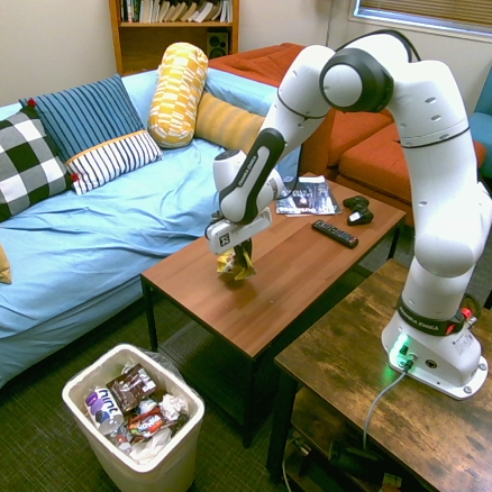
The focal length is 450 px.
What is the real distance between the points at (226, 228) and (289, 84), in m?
0.427
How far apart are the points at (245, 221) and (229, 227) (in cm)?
15.8
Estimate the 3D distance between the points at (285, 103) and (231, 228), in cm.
40.0
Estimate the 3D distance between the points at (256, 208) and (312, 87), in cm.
28.9
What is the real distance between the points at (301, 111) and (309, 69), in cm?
8.2
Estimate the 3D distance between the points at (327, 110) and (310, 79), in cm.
8.1
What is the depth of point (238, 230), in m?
1.188
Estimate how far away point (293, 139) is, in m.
0.898
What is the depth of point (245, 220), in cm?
100.8
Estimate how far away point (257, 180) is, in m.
0.947
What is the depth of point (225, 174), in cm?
108.5
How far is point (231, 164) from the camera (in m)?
1.075
